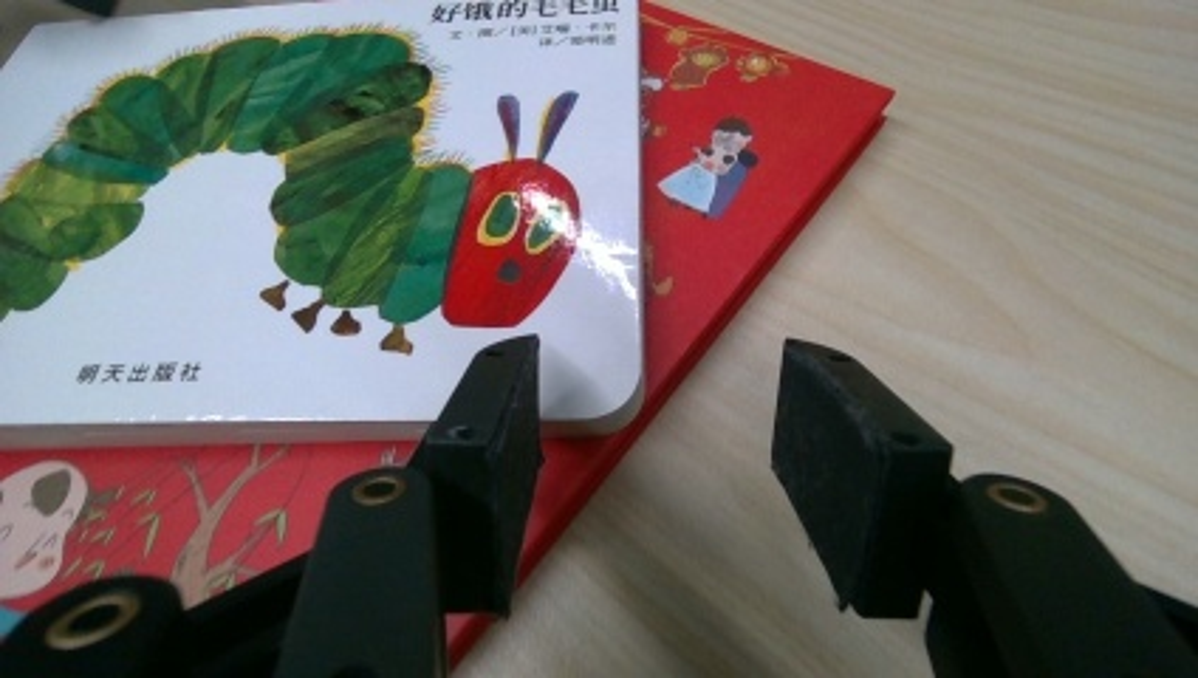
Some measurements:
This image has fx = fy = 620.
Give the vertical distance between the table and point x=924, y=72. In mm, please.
Approx. 0 mm.
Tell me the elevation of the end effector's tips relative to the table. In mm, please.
Approx. 18 mm.
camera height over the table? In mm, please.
Approx. 120 mm.
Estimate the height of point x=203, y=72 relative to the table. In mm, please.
Approx. 26 mm.
